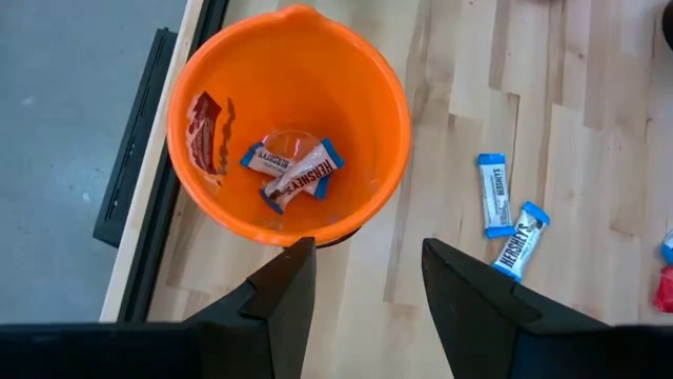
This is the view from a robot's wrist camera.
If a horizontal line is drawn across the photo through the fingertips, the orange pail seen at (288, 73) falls above it.
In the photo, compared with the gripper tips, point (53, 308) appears lower.
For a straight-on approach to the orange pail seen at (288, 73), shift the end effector 55 mm left and 52 mm up.
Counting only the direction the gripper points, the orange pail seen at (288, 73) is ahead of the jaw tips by 217 mm.
